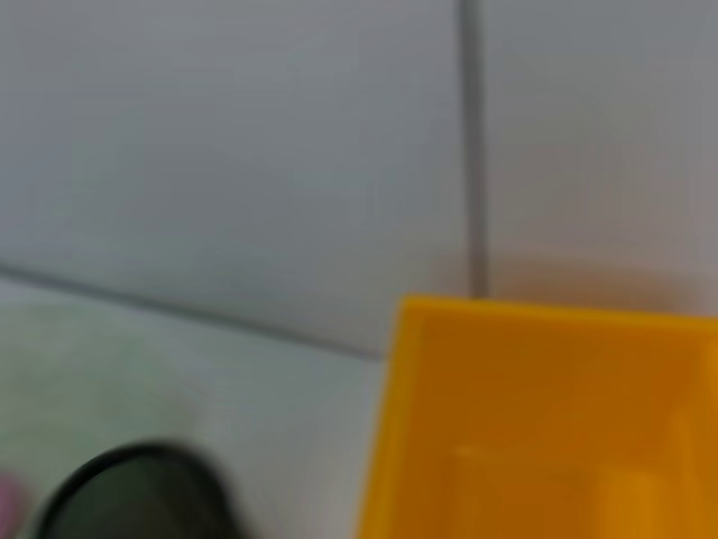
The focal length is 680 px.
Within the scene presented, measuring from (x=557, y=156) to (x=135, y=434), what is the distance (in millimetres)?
295

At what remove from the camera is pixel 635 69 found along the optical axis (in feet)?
0.829

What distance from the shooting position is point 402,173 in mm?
329

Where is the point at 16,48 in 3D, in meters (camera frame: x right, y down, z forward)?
(-0.183, -0.116, 0.357)

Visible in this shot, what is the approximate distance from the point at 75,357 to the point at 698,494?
14.57 inches

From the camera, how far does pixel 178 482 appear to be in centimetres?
28.9

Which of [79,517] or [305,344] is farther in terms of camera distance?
[305,344]

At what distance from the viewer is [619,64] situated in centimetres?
25.3

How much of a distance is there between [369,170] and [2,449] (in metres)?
0.284

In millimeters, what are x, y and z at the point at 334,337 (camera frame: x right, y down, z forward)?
(-21, 45, 456)

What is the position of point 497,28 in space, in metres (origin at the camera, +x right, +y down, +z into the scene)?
(0.050, -0.092, 0.259)

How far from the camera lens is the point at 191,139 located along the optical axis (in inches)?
14.28

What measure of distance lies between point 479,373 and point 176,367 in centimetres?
21.7

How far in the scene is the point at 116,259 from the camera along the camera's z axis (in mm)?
480

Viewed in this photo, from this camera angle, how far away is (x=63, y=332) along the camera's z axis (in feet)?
1.482

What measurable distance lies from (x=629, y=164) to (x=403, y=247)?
0.127 m

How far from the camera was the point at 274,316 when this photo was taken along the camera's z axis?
18.30 inches

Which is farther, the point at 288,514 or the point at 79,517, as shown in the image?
the point at 288,514

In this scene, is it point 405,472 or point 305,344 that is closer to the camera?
point 405,472

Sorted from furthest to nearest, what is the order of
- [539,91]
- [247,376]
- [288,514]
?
[247,376], [288,514], [539,91]

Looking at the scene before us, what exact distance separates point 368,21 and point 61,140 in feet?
0.724

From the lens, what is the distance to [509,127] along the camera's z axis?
28.9 cm

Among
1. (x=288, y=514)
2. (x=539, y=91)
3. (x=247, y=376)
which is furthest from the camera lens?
(x=247, y=376)
